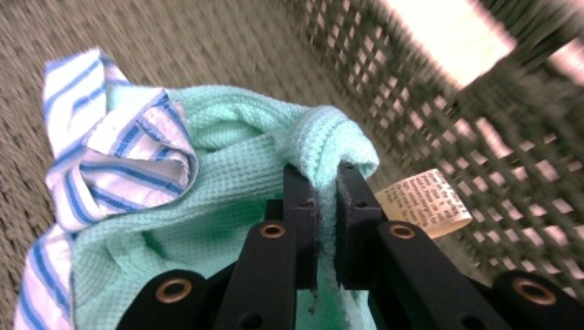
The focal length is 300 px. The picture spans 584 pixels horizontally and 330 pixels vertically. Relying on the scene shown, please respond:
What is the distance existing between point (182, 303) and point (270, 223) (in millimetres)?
28

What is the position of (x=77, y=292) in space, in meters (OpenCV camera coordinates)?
(-0.073, 0.043, 0.100)

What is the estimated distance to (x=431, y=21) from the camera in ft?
0.720

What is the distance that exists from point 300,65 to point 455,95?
102 mm

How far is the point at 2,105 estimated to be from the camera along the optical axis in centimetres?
16.4

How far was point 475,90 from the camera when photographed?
0.110 meters

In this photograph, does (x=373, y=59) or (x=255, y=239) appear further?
(x=373, y=59)

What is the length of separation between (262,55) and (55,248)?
0.147m

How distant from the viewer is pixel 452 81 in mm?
118

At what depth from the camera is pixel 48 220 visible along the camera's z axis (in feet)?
0.496

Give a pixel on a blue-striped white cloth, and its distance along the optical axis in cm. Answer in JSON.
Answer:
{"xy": [109, 161], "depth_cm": 12.3}

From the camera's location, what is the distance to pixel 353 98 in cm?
18.4

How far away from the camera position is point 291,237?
0.069 meters

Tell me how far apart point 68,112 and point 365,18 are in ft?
0.485

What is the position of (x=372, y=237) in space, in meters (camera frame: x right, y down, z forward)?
(0.020, 0.018, 0.076)

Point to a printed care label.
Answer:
(424,201)

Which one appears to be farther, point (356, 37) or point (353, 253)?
point (356, 37)

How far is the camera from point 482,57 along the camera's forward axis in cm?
21.6

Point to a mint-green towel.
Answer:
(227, 227)

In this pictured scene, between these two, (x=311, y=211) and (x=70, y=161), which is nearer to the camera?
(x=311, y=211)
